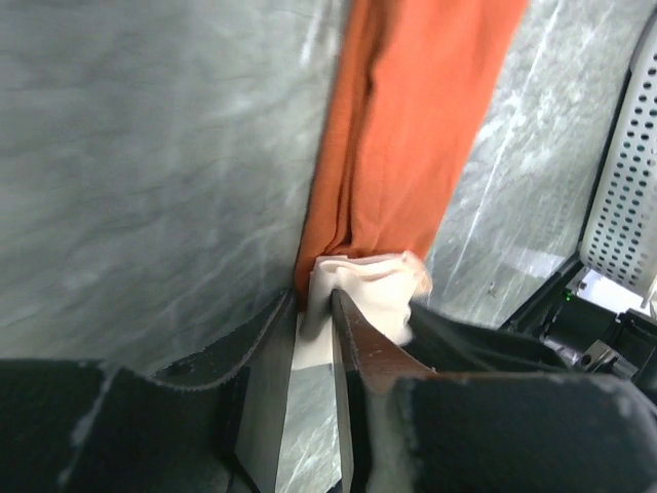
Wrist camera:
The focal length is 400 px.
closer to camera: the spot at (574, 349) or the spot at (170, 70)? That's the spot at (170, 70).
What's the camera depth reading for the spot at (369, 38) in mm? It's 123 mm away.
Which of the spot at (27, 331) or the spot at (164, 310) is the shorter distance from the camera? The spot at (27, 331) is closer.
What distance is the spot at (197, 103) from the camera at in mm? About 99 mm.
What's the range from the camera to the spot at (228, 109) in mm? It's about 106 mm away.
